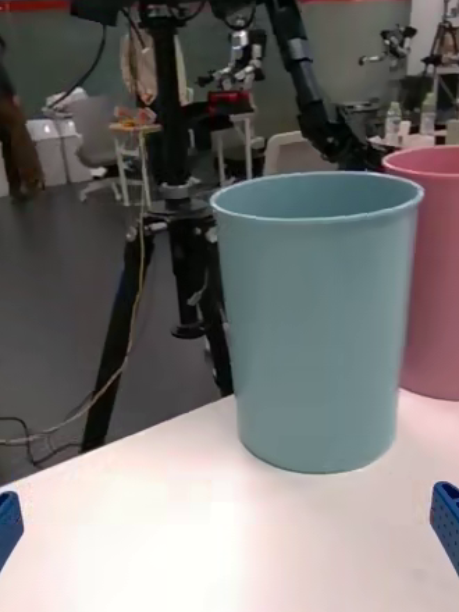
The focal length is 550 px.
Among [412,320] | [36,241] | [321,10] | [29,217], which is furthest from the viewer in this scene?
[321,10]

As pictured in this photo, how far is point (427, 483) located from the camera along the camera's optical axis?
0.436 meters

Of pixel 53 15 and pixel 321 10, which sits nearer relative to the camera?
pixel 53 15

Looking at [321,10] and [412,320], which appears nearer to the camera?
[412,320]

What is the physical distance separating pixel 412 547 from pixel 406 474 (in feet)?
0.262

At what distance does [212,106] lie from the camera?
469.5 cm

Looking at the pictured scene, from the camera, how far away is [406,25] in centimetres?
746.8

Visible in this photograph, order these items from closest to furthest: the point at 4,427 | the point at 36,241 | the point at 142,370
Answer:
1. the point at 4,427
2. the point at 142,370
3. the point at 36,241

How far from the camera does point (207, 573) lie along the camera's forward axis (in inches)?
14.61

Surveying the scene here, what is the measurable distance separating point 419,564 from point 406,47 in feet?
26.025

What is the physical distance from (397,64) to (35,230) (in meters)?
5.408

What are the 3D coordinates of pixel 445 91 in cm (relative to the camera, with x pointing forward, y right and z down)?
(696.9, 269.1, -266.3)

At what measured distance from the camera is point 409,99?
7236 millimetres

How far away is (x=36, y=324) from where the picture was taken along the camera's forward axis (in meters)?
2.974

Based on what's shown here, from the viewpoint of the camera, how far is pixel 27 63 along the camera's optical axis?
624.1 cm

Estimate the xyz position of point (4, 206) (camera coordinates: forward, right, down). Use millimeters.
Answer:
(6115, -2478, -1090)

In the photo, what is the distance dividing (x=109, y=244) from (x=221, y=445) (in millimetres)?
3961

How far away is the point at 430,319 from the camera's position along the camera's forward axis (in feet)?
1.695

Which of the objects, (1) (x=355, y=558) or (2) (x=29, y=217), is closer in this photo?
(1) (x=355, y=558)

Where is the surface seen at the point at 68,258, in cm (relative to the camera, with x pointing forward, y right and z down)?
(405.9, -118.2, -34.8)

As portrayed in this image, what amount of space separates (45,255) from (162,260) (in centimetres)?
105.5

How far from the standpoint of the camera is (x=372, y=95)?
7568 mm

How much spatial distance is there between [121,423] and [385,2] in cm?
729.5
